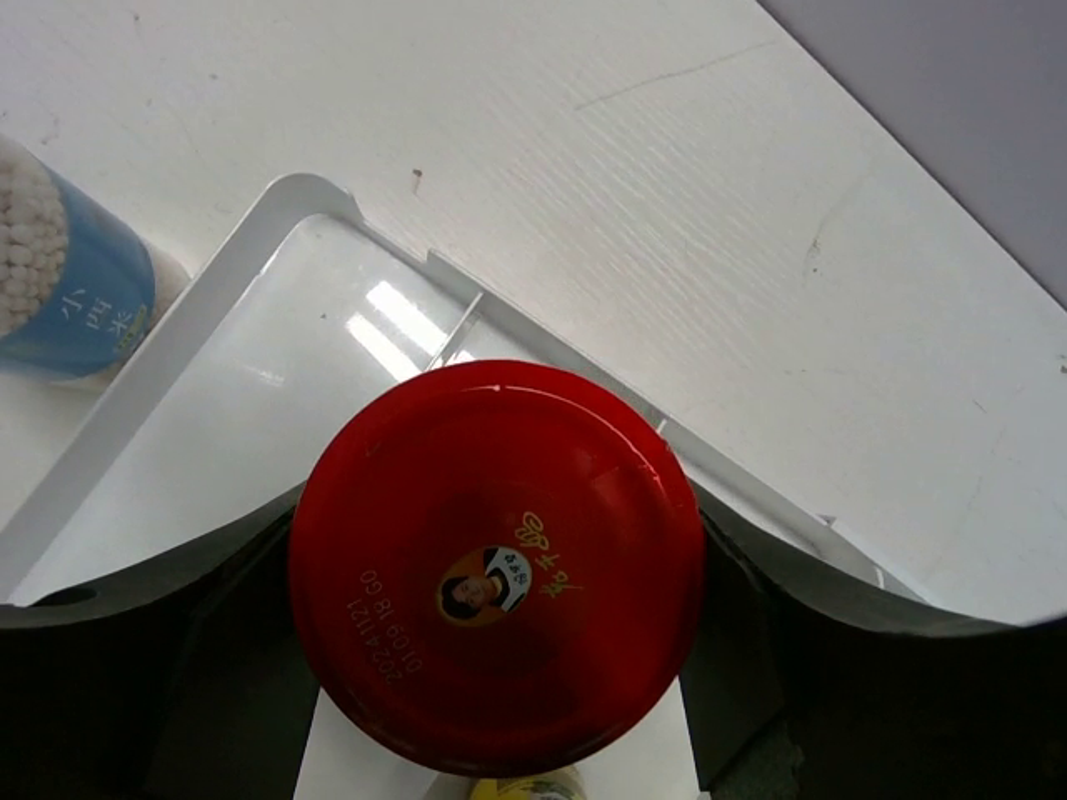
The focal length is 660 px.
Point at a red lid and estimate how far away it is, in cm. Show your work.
Position in the image: (497, 545)
Opposite edges: (290, 569), (702, 569)
Apparent size = 702 - 290 = 412 px
Physical size ≈ 6.2 cm
Distance from the camera = focal length · physical size / apparent size = 660 · 6.2 / 412 = 9.9 cm
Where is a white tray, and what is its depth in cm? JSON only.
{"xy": [309, 315], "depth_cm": 25.3}
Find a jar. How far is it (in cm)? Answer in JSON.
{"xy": [87, 287], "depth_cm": 17.4}
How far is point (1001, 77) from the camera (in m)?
0.245
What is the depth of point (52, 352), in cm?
18.0
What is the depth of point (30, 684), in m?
0.053
